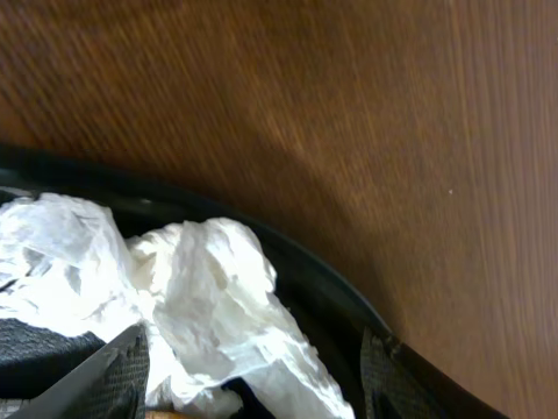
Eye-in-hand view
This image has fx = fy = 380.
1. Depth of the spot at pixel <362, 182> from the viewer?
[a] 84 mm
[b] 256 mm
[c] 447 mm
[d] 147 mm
d
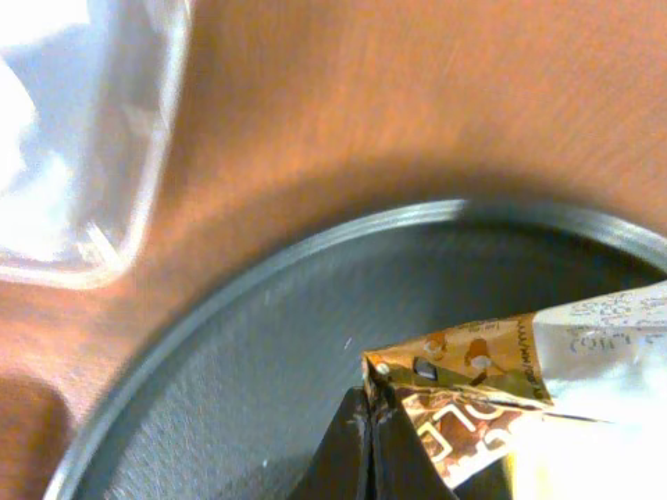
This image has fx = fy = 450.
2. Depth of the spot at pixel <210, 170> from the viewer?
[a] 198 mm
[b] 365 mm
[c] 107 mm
a
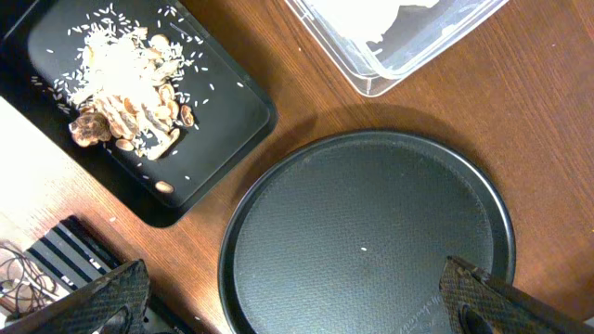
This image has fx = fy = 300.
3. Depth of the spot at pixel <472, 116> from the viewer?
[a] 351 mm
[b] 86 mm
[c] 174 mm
a
